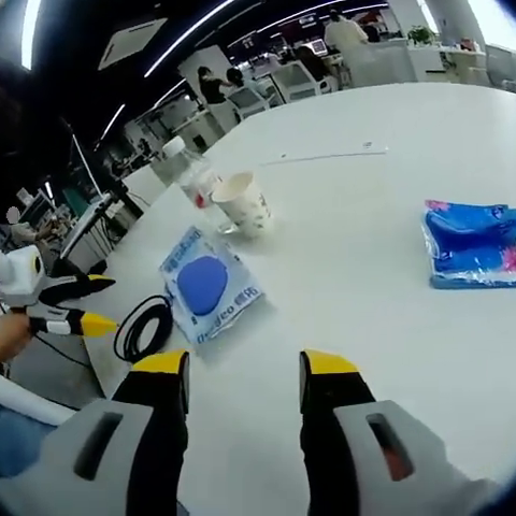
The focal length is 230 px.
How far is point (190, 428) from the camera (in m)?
0.179
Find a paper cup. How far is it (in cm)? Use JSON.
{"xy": [239, 196], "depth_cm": 27.6}
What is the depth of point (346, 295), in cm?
20.2
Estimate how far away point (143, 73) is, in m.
3.742
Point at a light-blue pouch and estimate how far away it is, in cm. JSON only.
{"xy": [210, 285], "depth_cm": 29.9}
